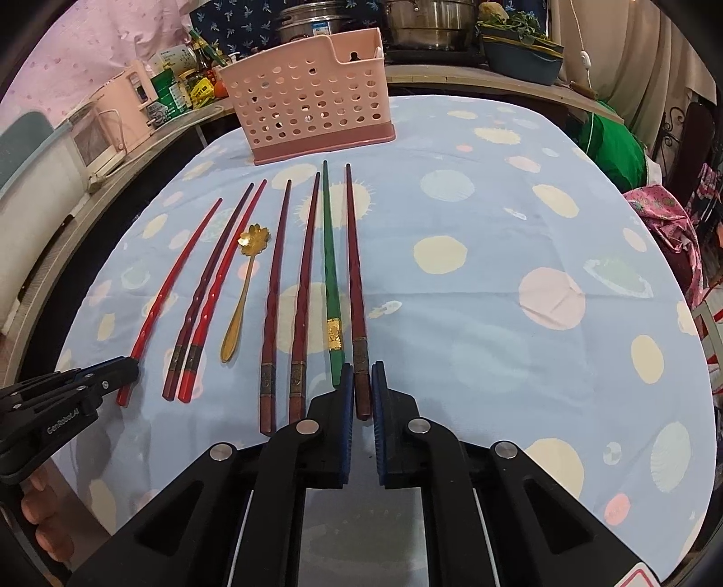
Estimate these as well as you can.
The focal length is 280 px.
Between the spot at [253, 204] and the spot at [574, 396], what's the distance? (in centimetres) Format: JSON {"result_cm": 29.7}
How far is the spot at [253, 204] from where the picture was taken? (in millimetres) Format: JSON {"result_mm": 248}
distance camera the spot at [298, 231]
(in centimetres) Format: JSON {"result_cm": 21.2}
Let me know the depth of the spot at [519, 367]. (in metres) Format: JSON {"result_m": 0.125}
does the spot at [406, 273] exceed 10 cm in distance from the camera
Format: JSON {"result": true}
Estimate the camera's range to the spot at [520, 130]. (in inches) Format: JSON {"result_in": 11.4}
